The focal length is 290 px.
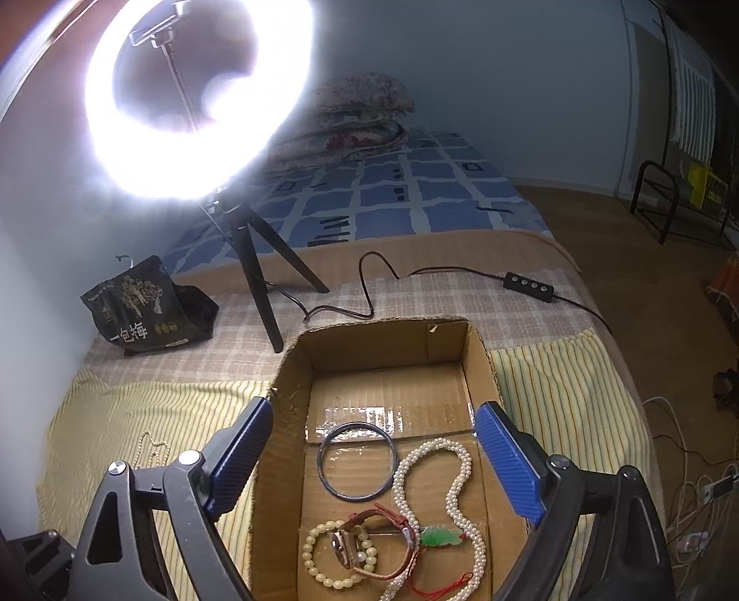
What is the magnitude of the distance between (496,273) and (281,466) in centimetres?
35.3

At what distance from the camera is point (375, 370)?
288 mm

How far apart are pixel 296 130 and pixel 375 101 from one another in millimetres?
296

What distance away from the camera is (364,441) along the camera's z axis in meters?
0.239

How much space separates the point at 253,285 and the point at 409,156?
813 millimetres

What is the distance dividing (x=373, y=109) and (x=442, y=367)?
2.898 ft

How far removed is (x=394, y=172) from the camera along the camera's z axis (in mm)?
761

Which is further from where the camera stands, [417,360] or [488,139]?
[488,139]

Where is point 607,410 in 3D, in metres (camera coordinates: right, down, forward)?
(0.237, 0.090, 0.202)

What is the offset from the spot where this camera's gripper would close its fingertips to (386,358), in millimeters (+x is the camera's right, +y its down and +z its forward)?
(13, 1, 150)

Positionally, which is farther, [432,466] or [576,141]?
[576,141]

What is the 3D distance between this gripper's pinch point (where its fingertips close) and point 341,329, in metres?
0.134

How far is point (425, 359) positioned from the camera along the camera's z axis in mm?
278

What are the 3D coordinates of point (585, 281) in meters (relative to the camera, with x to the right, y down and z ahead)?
(0.758, -0.139, 0.795)

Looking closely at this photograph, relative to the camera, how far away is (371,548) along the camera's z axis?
16.7 cm

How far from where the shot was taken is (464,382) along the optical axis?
0.260 m

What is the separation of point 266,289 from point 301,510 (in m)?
0.244

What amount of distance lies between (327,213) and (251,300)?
0.305 m

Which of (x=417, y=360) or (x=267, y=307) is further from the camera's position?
(x=267, y=307)

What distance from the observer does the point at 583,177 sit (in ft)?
4.036

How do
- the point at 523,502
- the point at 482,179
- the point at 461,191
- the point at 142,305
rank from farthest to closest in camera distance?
the point at 482,179
the point at 461,191
the point at 142,305
the point at 523,502

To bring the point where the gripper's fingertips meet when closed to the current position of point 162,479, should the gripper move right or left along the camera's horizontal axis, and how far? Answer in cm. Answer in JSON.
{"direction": "left", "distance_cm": 6.3}

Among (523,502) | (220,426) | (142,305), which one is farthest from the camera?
(142,305)

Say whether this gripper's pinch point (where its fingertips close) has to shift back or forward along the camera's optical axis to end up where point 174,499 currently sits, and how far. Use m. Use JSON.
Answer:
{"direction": "back", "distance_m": 0.079}

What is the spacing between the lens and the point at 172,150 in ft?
0.641

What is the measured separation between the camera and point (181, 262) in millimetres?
607

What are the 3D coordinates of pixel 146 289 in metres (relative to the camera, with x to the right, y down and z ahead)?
(-0.315, -0.044, 0.303)
